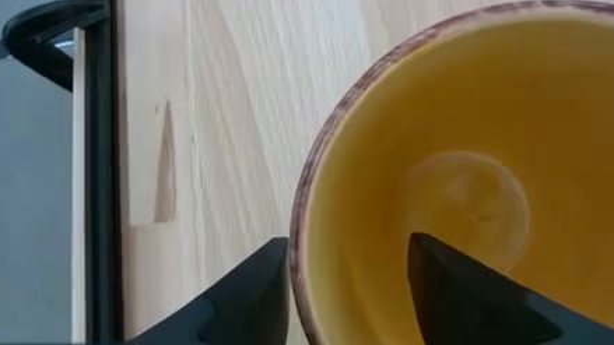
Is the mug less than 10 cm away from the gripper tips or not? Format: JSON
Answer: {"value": true}
